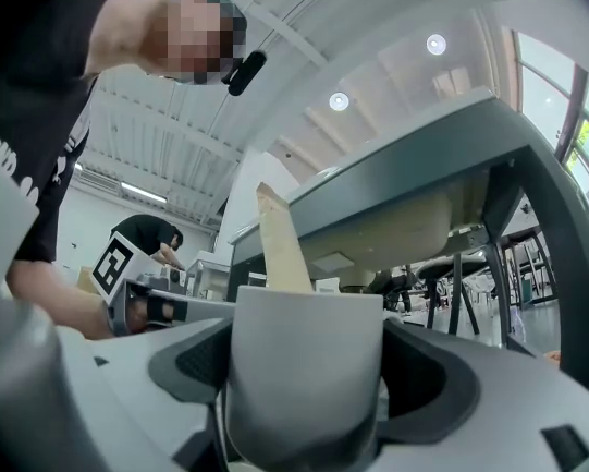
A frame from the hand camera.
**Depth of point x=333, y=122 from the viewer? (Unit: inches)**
178.9 inches

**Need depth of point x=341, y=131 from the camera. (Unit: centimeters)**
480.2 centimeters

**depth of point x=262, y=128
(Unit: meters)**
2.020 meters

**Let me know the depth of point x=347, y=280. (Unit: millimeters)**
358 millimeters

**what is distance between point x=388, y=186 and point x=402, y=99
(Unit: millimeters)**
5837 millimeters

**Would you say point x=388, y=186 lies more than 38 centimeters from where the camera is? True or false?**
False

